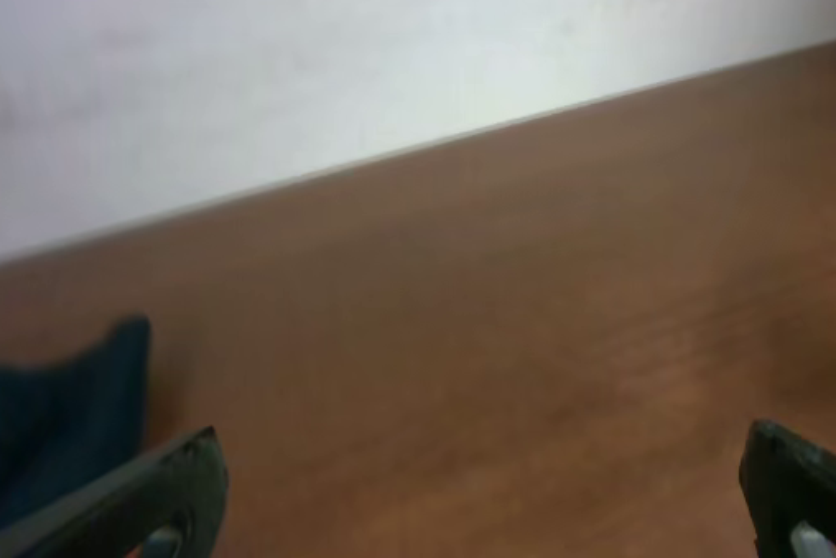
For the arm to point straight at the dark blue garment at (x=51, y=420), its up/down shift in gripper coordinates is 0.13m down.
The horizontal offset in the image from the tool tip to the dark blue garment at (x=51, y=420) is 0.23m to the left.
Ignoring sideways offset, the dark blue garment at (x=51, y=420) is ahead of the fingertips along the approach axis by 0.15m.
